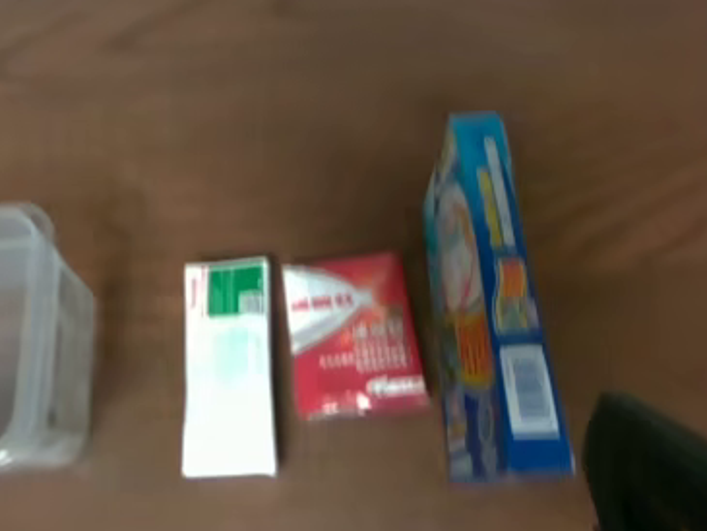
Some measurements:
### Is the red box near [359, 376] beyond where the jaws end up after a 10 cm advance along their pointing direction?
Yes.

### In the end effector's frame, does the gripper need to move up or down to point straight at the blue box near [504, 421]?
Down.

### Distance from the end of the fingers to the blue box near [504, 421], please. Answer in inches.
Around 7.4 in.

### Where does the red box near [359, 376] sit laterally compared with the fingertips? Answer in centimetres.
4.4 cm to the right.

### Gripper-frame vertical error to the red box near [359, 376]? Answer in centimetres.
14.8 cm down.

